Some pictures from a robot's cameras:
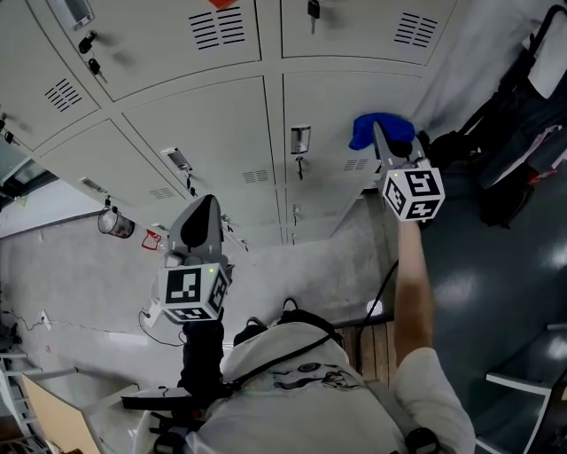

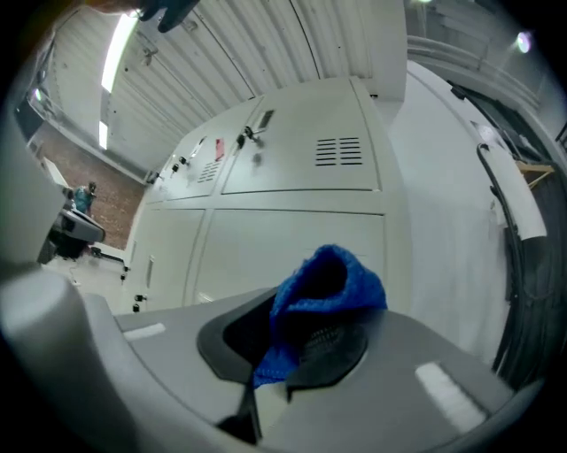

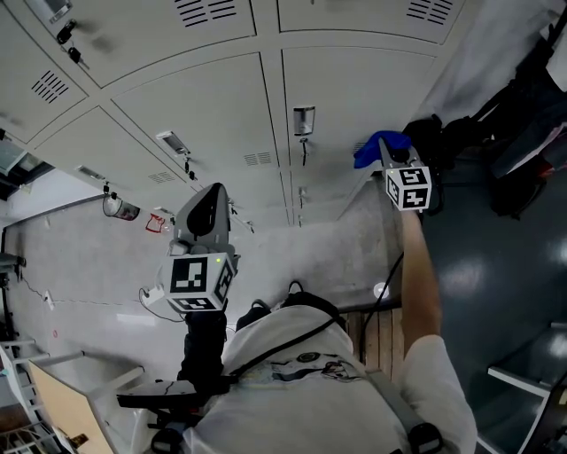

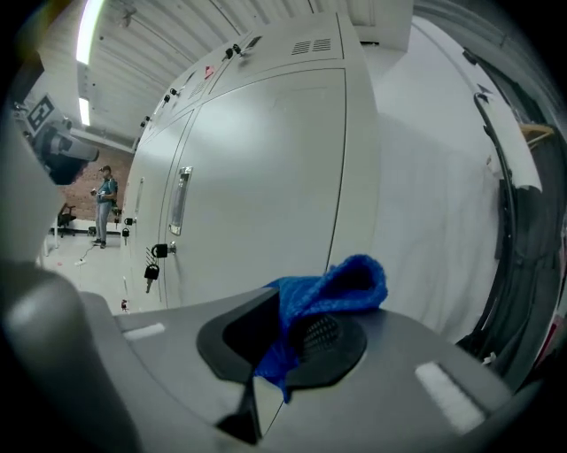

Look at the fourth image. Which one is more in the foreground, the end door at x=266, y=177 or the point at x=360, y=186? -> the point at x=360, y=186
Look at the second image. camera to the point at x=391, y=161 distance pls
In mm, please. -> around 144 mm
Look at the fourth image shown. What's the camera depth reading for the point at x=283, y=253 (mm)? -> around 116 mm
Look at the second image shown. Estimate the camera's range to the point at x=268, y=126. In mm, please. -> around 266 mm
